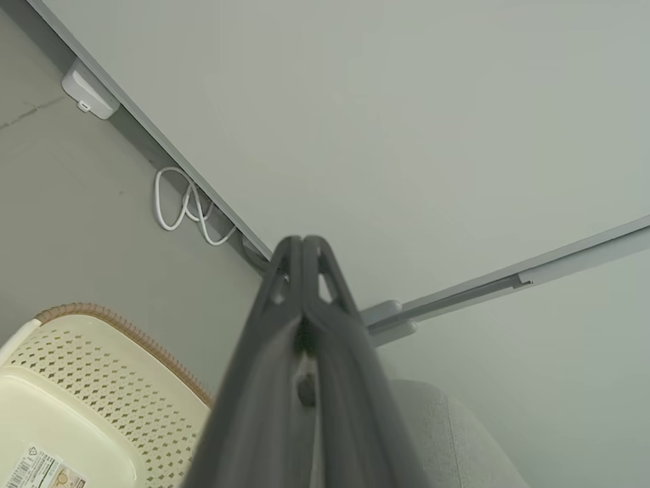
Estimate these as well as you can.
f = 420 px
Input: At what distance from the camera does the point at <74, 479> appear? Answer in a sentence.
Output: The distance from the camera to the point at <74, 479> comes out to 46.7 centimeters.
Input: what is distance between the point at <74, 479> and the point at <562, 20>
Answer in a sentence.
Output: The point at <562, 20> lies at a distance from the point at <74, 479> of about 85.4 centimeters.
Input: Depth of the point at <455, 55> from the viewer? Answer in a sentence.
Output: The z-distance from the camera to the point at <455, 55> is 60.5 centimeters.
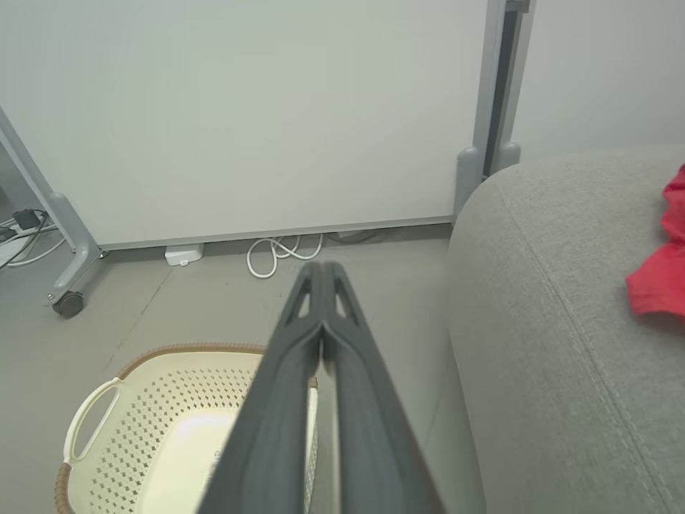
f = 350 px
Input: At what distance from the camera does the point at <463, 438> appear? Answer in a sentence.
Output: The distance from the camera to the point at <463, 438> comes out to 51.5 centimeters.
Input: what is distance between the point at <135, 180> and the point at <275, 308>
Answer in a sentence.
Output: The point at <275, 308> lies at a distance from the point at <135, 180> of about 43.5 centimeters.
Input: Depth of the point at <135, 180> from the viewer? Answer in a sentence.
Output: The z-distance from the camera to the point at <135, 180> is 76.4 centimeters.
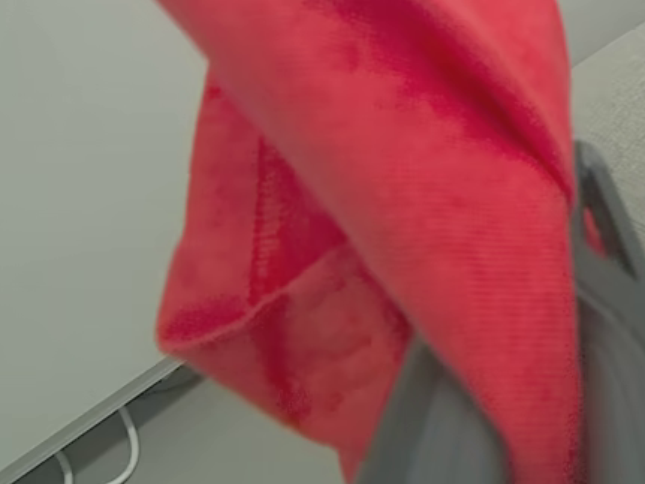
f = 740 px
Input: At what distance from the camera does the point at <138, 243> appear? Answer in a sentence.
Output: The distance from the camera to the point at <138, 243> comes out to 74.3 centimeters.
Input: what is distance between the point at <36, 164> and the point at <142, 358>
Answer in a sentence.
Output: The point at <142, 358> lies at a distance from the point at <36, 164> of about 23.2 centimeters.
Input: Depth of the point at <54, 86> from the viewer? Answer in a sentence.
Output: The z-distance from the camera to the point at <54, 86> is 63.2 centimeters.
